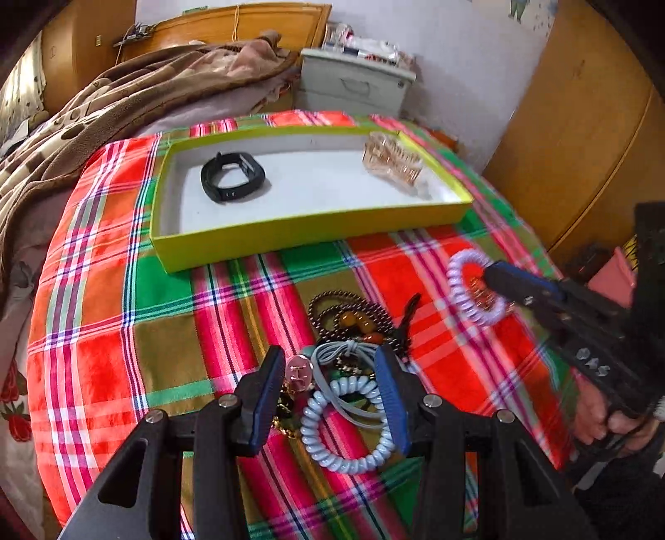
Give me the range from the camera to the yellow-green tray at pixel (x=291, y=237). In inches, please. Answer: 7
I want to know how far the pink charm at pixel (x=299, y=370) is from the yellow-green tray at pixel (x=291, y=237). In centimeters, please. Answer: 9
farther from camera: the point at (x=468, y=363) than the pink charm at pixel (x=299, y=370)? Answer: Yes
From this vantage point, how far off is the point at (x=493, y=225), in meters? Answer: 0.26
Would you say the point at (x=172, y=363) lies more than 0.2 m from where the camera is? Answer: No
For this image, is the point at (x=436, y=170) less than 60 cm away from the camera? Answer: Yes
